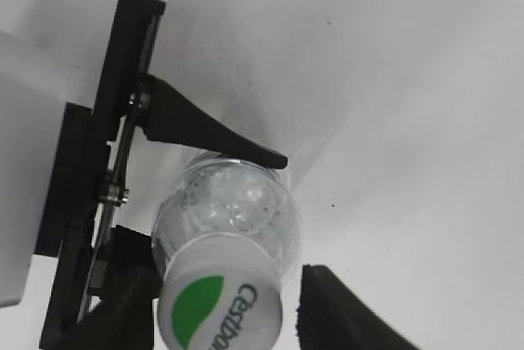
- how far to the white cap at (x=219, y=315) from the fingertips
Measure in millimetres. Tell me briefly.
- 11 mm in a straight line.
